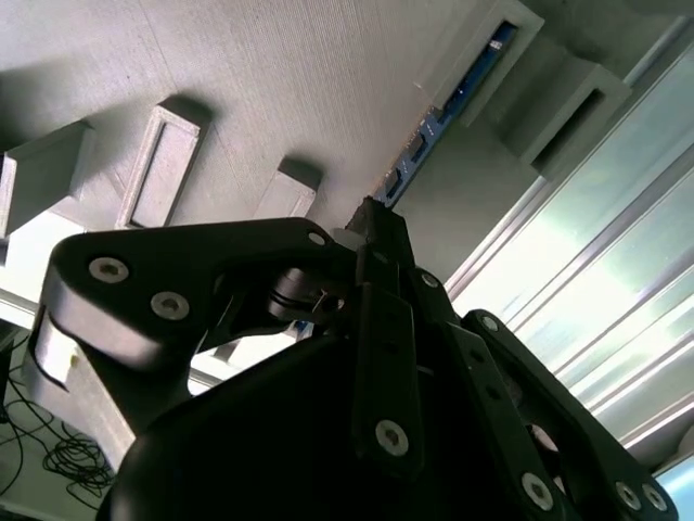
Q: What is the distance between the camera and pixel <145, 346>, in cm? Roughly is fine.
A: About 7 cm.
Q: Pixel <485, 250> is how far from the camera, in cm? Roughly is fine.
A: I'd estimate 19 cm.
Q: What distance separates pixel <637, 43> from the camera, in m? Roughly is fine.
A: Roughly 0.14 m.
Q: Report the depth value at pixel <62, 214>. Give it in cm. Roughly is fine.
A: 19 cm, roughly.
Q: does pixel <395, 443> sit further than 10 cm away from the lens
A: No.
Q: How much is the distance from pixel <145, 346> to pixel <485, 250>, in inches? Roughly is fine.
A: That's roughly 6 in.
